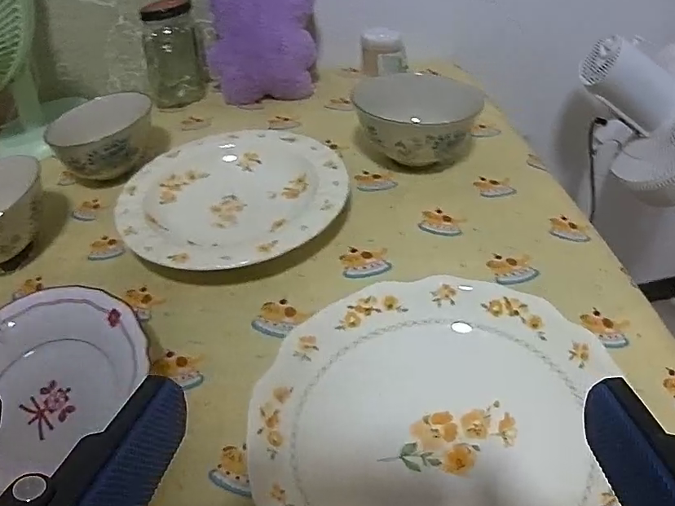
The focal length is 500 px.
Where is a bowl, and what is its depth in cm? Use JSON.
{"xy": [426, 136], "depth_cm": 43.7}
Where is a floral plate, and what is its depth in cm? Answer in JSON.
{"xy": [421, 464], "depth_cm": 25.7}
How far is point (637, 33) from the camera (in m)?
0.775
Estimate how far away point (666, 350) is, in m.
0.319
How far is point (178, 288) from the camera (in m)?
0.364
